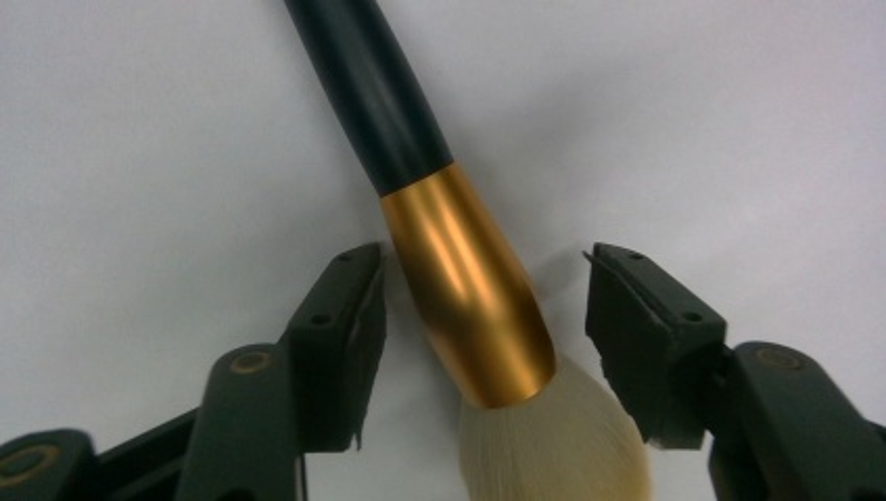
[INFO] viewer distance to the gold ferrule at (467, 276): 8 cm
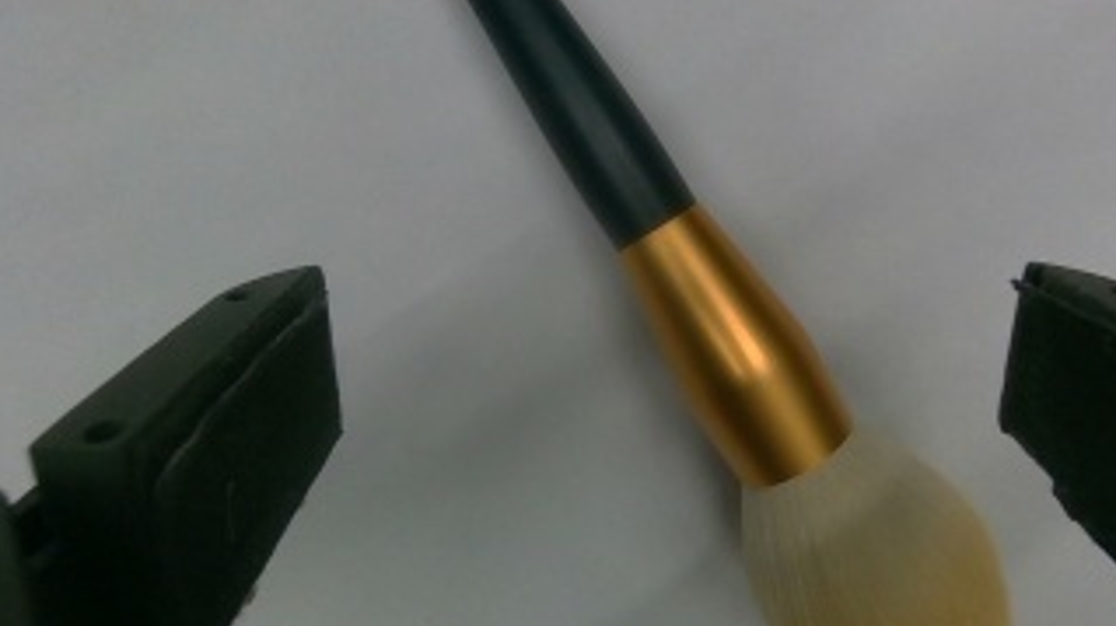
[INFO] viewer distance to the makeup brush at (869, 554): 12 cm
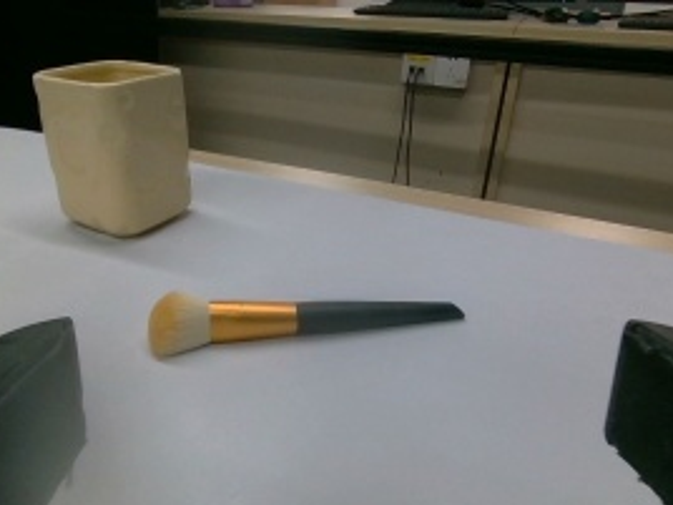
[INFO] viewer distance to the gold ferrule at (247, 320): 29 cm
